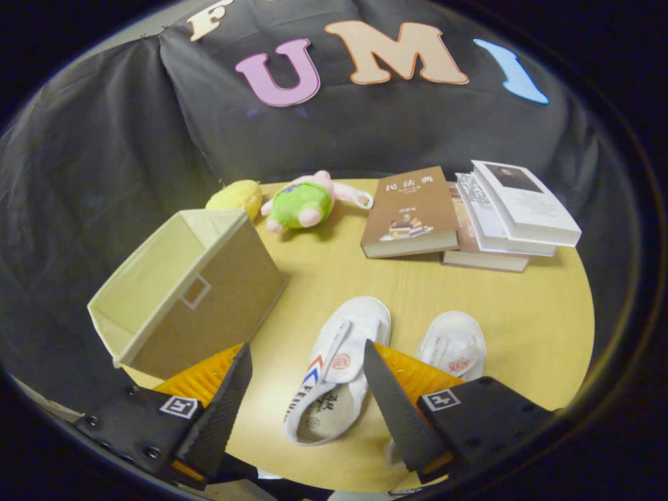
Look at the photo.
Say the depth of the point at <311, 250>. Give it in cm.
45.7 centimetres
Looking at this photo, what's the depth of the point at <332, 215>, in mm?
537 millimetres
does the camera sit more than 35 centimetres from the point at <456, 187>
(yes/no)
yes
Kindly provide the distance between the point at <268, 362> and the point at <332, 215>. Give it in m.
0.389 metres
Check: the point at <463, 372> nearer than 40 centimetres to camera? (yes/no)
yes
